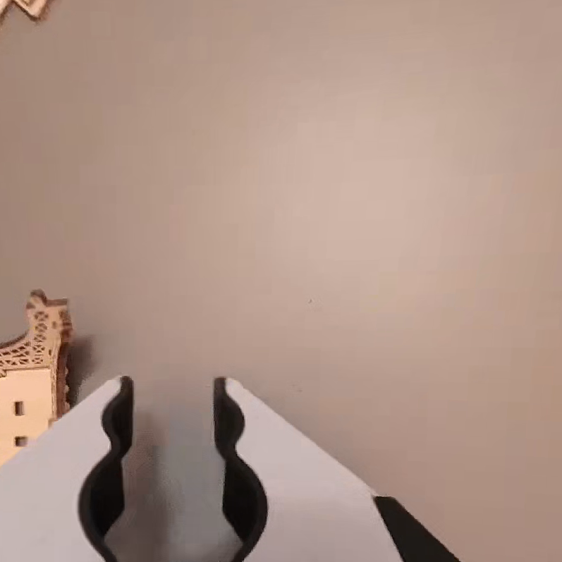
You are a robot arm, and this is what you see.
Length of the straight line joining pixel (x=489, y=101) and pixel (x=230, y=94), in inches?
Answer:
2.7 inches.
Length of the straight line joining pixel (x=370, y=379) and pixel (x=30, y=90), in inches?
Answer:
5.5 inches.
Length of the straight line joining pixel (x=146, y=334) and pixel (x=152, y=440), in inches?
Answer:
1.3 inches.
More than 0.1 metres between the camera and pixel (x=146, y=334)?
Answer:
Yes.
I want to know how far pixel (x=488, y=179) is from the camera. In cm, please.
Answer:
17.7 centimetres.
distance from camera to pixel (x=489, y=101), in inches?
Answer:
7.1 inches.
